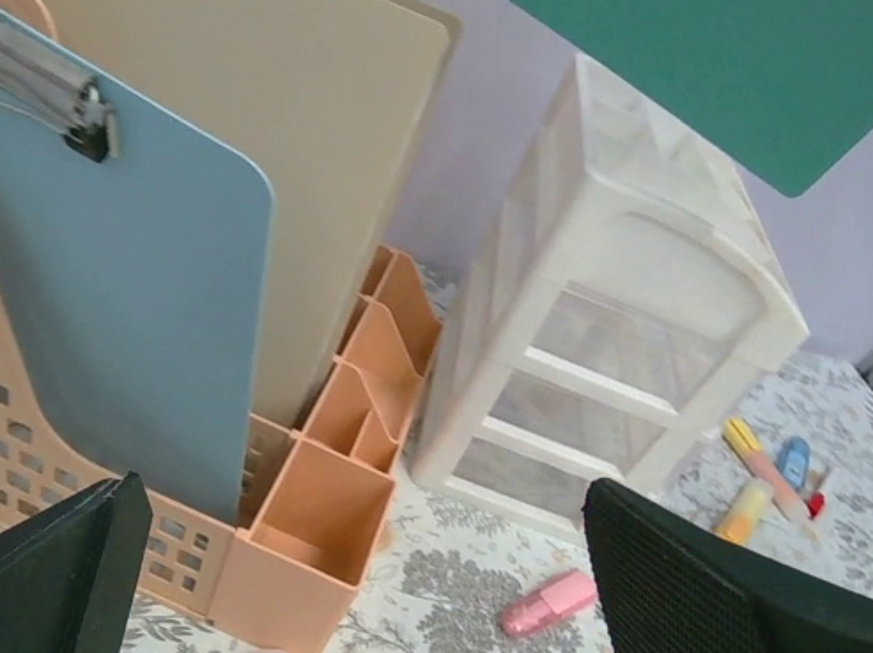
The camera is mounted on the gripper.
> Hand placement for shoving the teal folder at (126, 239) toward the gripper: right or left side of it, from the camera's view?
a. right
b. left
b
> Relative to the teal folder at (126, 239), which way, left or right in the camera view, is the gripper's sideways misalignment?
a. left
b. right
b
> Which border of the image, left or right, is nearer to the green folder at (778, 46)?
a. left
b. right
b
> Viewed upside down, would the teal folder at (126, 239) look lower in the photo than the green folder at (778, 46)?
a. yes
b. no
b
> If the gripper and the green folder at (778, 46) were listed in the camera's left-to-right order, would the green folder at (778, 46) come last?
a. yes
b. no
a
